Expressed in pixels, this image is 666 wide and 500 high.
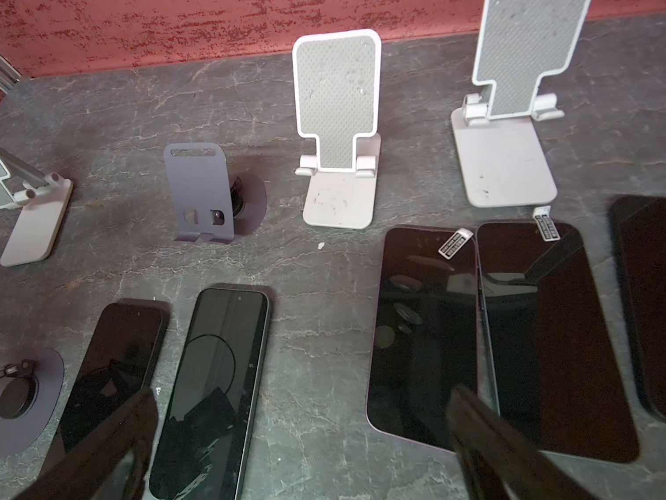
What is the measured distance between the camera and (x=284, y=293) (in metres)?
0.265

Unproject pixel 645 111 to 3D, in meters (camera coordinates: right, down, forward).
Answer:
(0.276, -0.117, 0.298)

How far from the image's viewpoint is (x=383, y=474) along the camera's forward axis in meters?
0.205

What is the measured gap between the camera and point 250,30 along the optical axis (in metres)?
0.421

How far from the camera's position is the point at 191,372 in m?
0.237

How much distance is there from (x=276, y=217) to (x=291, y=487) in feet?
0.680

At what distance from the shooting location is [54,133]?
0.410m

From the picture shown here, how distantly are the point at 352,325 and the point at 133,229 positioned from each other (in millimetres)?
265

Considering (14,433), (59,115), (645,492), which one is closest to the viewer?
(645,492)

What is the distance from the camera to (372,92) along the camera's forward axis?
0.226m

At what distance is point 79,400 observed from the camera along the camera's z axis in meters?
0.235

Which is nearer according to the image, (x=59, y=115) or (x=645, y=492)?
(x=645, y=492)

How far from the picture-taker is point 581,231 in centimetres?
26.0

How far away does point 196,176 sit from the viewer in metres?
0.246

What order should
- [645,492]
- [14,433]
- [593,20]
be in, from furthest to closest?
[593,20] > [14,433] > [645,492]

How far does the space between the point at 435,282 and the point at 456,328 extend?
3.4cm

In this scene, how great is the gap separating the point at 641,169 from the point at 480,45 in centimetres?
16.8

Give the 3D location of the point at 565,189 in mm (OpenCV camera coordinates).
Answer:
(193, -48, 276)

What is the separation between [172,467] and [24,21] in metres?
0.691

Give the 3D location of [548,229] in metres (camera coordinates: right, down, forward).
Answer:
(0.164, -0.016, 0.251)

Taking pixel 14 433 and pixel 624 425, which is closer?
pixel 624 425

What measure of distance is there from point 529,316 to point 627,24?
1.098 ft
